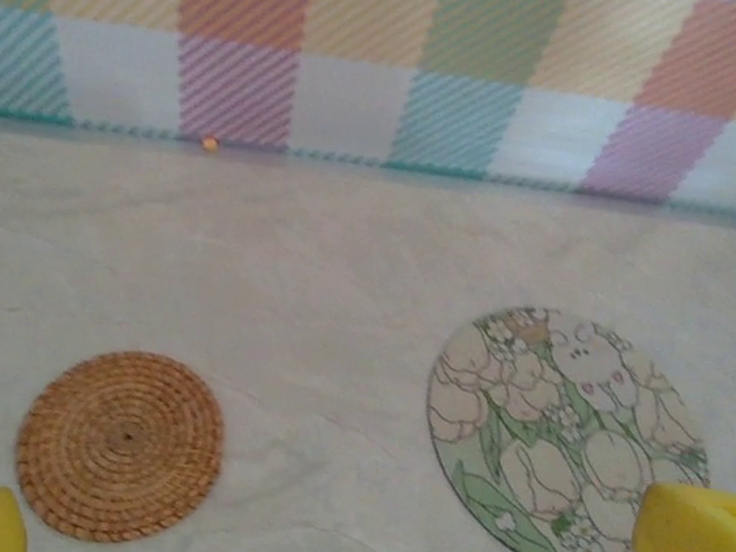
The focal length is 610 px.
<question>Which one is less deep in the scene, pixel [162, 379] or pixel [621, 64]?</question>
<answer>Pixel [162, 379].</answer>
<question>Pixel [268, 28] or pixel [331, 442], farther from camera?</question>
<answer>Pixel [268, 28].</answer>
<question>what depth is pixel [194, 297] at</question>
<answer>38.8 cm.</answer>
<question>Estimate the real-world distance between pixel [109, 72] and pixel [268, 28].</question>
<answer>12.7 cm.</answer>
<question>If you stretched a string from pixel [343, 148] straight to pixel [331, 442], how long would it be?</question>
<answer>26.1 cm.</answer>
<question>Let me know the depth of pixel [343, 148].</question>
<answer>51.5 cm.</answer>
